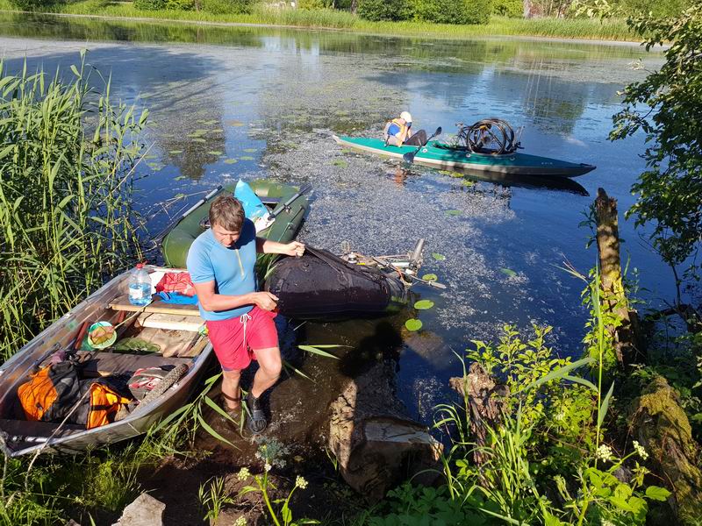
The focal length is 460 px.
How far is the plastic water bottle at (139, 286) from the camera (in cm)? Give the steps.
Edges: (139, 262), (141, 306)
Physical span ≈ 37.2 cm
Span in pixels = sqrt((141 - 139)^2 + (306 - 262)^2) = 44 px
Depth = focal length * physical span / span in pixels = 460 * 37.2 / 44 = 388.9 cm
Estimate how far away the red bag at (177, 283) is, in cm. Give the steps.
Edges: (155, 286), (195, 290)
Physical span ≈ 37.2 cm
Span in pixels = sqrt((195 - 155)^2 + (290 - 286)^2) = 40 px
Depth = focal length * physical span / span in pixels = 460 * 37.2 / 40 = 427.8 cm
